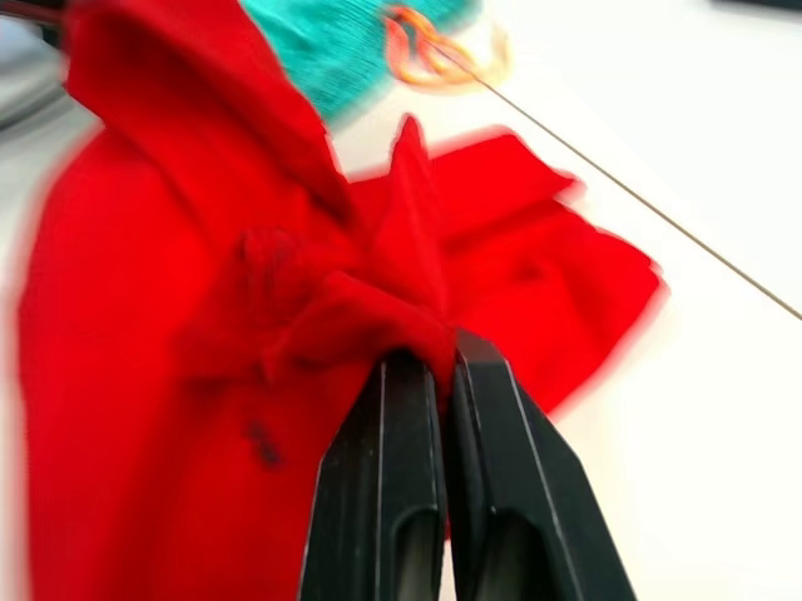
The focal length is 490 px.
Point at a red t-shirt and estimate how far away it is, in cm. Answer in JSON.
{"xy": [188, 376], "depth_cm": 16.1}
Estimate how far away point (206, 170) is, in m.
0.189
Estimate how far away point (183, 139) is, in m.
0.189
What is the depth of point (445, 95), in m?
0.326
